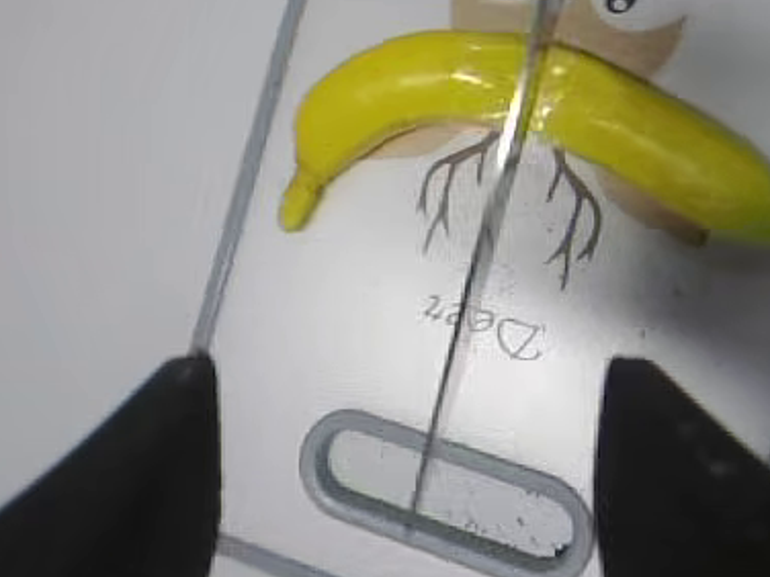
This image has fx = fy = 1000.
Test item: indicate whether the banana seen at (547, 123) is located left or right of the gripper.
right
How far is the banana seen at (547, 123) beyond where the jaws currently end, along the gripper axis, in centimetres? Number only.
22
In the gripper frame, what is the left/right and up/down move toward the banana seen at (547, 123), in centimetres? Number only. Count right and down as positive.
[5, 3]
